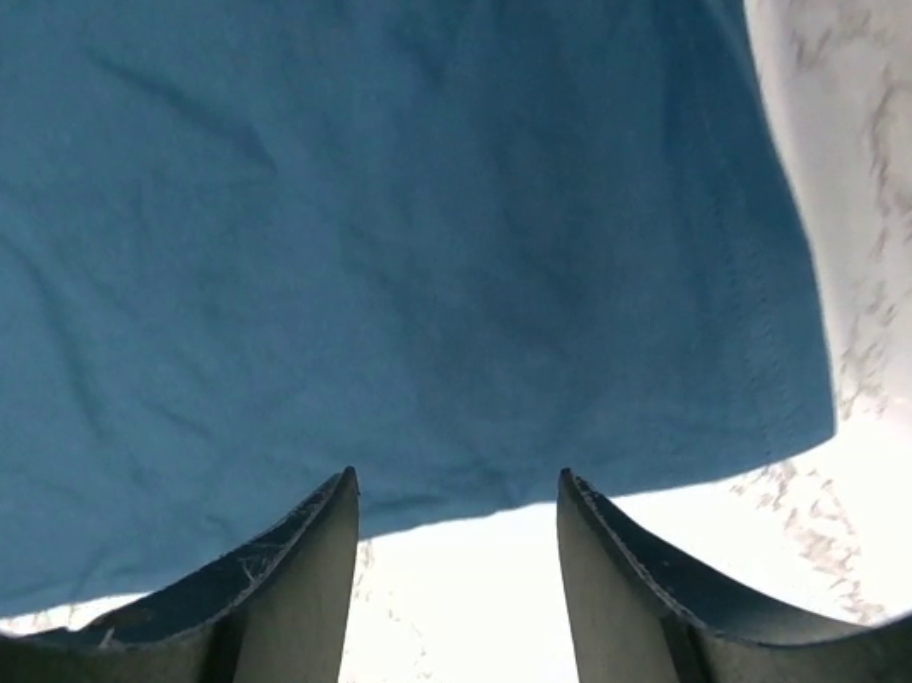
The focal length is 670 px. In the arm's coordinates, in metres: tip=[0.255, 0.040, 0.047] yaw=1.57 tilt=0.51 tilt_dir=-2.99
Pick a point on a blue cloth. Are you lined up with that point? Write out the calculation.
Blue cloth: at (458, 241)
Where the gripper would land: (469, 422)
Gap right in the image ≈ -0.002 m
Gap up in the image ≈ 0.050 m
Image right, in the arm's axes = (cos(yaw), sin(yaw)) = (cos(1.57), sin(1.57)) = (0.001, 1.000)
Image up, in the arm's axes = (-sin(yaw), cos(yaw)) = (-1.000, 0.001)
Move = gap right × image right + gap up × image up = -0.002 × (0.001, 1.000) + 0.050 × (-1.000, 0.001) = (-0.050, -0.002) m
New position = tip + move = (0.255, 0.040) + (-0.050, -0.002) = (0.205, 0.038) m
Length of the move = √((-0.050)² + (-0.002)²) = 0.050 m
Lined up (within 0.02 m)? 0.050 ≥ 0.02, so no
